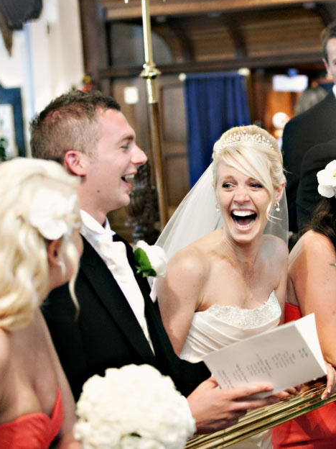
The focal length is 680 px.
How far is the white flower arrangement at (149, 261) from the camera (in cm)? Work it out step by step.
Opposite edges: (144, 241), (144, 276)
Actual size ~ 11.4 cm
Size in pixels = 276 - 241 = 35 px
Depth = focal length * actual size / size in pixels = 680 * 11.4 / 35 = 221.5 cm
